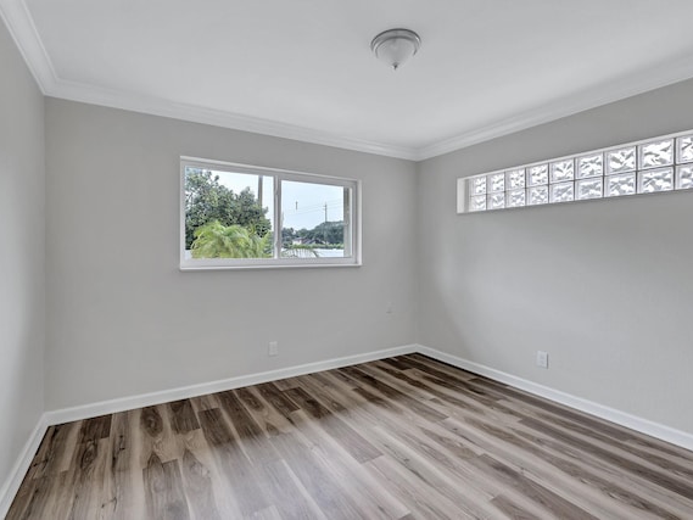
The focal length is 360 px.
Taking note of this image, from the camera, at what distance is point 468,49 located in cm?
208

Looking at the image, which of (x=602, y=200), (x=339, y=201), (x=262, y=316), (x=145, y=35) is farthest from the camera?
(x=339, y=201)

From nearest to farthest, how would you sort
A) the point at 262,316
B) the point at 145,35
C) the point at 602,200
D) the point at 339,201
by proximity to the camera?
1. the point at 145,35
2. the point at 602,200
3. the point at 262,316
4. the point at 339,201

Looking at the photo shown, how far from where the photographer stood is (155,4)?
1.67 metres

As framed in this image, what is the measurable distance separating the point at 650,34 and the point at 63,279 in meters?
3.88

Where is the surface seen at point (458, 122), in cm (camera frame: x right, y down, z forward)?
(102, -126, 328)

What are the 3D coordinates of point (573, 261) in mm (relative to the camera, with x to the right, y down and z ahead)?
(1766, 10, 2821)

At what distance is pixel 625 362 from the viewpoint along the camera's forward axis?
2.55 metres

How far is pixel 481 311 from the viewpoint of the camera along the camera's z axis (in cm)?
351

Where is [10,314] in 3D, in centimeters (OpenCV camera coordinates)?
(-172, 28, 177)

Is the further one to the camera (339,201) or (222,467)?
(339,201)

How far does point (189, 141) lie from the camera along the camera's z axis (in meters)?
2.87

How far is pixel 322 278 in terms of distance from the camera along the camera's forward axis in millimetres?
3579

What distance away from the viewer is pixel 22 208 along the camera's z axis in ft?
6.37

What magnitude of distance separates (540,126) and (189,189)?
3004 millimetres

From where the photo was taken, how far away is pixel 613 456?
7.10 ft

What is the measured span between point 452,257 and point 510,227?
2.35 ft

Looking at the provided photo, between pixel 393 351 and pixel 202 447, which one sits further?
pixel 393 351

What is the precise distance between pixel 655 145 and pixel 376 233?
7.72 feet

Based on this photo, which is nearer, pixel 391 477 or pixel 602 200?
pixel 391 477

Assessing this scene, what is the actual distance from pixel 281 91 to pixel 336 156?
1.14 meters

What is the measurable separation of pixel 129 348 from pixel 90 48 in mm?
2021

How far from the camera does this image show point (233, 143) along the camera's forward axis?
307 cm
